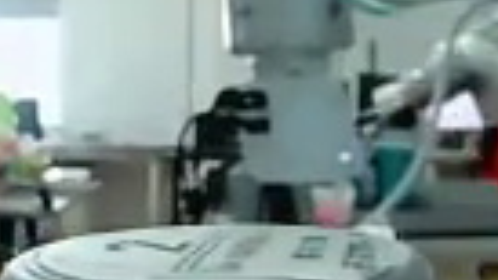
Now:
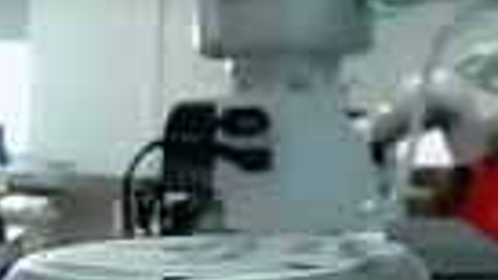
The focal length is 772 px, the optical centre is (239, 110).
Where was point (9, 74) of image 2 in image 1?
[41, 49]
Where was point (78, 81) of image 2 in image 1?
[109, 54]
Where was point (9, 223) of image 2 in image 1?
[53, 194]
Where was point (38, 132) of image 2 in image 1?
[71, 105]
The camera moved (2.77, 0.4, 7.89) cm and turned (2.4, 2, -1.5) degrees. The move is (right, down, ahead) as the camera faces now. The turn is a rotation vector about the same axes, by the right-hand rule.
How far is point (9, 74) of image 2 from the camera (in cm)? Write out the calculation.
Same point in image 1: (41, 49)
Lens distortion: too large to triangulate
Estimated depth ≈ 517.4 cm
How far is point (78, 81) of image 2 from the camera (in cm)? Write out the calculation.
Same point in image 1: (109, 54)
Lens distortion: small
Corrected for the turn = (109, 54) rotated by (-2.4, -2, 1.5) degrees = (83, 82)
Disparity in x = 83 − 78 = 5 px, too small to triangulate
Estimated depth ≈ 514.5 cm
